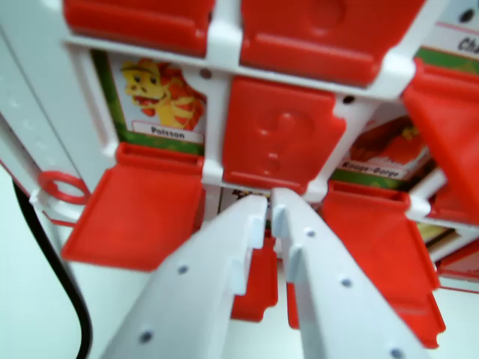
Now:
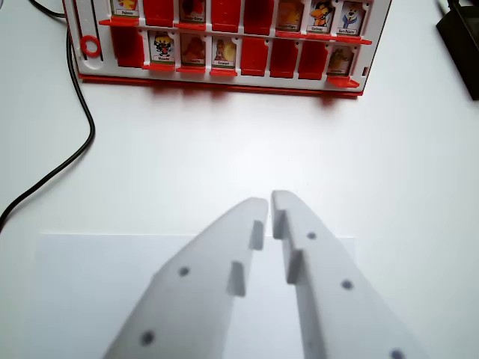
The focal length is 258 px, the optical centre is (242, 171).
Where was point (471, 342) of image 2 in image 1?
out of view
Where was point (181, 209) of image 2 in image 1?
out of view
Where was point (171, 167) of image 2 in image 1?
out of view
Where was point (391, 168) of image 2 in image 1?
out of view
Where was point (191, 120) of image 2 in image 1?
[285, 335]
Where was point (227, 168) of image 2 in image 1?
out of view
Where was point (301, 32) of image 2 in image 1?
out of view
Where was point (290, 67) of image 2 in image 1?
out of view
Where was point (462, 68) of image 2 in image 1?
out of view
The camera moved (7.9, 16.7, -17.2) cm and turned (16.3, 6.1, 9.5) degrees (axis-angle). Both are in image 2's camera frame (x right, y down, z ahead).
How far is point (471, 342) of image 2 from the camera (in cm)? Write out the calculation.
In image 1: out of view, so can't triangulate
Depth ≈ 24.0 cm
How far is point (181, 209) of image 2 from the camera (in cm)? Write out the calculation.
In image 1: out of view, so can't triangulate
Depth ≈ 25.1 cm
